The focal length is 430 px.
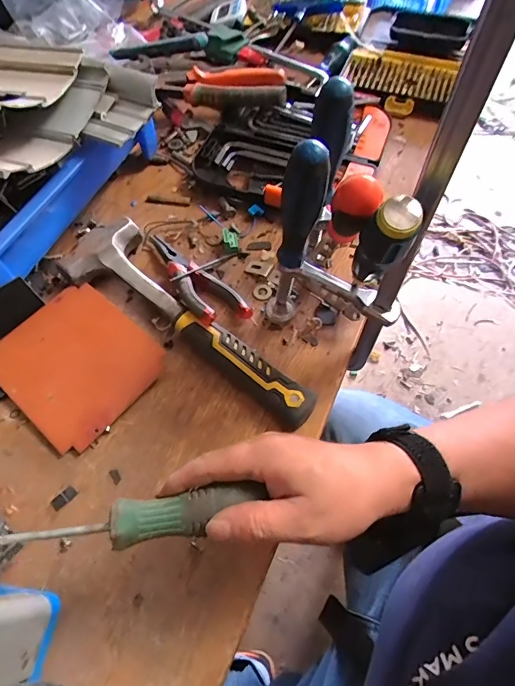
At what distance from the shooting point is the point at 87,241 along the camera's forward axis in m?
0.454

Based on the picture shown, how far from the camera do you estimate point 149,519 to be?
0.252 meters

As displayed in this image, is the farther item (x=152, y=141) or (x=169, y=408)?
(x=152, y=141)

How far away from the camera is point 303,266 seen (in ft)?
1.231

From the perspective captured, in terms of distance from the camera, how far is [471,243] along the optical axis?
51.54 inches

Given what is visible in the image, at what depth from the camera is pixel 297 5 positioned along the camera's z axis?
0.670 meters

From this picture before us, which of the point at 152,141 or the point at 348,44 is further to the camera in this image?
the point at 348,44

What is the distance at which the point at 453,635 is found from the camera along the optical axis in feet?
0.927

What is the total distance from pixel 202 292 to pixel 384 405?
1.067 feet

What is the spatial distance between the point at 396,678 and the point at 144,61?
73.6cm

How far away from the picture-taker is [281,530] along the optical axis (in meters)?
0.236

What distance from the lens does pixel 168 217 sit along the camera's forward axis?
512 millimetres

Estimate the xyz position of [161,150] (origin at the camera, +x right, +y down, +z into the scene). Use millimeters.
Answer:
(-127, -254, 562)

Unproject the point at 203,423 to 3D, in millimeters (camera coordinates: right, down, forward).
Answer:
(-49, 74, 391)

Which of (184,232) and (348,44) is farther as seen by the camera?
(348,44)

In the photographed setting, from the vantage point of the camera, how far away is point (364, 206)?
0.275 metres

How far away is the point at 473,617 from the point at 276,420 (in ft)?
0.643

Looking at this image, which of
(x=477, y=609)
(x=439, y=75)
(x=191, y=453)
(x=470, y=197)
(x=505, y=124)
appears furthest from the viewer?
(x=505, y=124)

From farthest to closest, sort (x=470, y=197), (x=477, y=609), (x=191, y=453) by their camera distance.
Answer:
(x=470, y=197), (x=191, y=453), (x=477, y=609)

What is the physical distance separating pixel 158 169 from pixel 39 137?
0.534 feet

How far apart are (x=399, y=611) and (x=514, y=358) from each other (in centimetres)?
93.0

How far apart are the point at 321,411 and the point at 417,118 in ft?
1.444

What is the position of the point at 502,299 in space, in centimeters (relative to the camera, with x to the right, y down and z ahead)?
(67.8, -12.0, 118.6)
